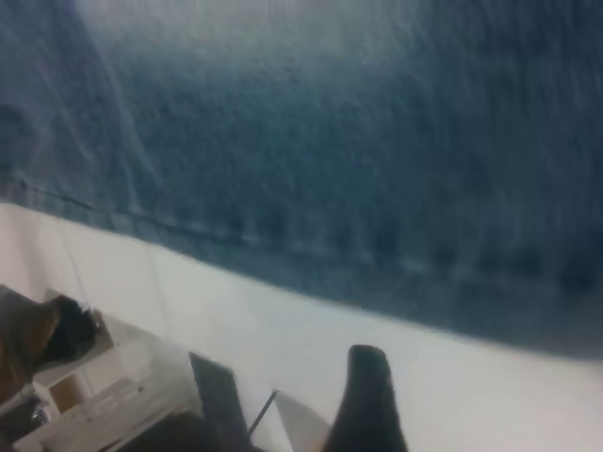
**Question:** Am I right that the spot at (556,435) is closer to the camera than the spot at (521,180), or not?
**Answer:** Nope

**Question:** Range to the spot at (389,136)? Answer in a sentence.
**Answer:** Relative to the camera, the spot at (389,136) sits at a depth of 0.155 m.

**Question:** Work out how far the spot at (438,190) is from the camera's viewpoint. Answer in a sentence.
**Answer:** The distance between the lens and the spot at (438,190) is 0.149 m.

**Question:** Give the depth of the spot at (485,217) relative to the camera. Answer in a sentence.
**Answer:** The camera depth at the spot at (485,217) is 0.142 m.

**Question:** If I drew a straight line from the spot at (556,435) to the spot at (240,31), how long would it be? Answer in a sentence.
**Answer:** The vector from the spot at (556,435) to the spot at (240,31) has a length of 0.150 m.

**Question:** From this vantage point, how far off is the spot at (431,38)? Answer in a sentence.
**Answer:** The camera is separated from the spot at (431,38) by 0.136 m.

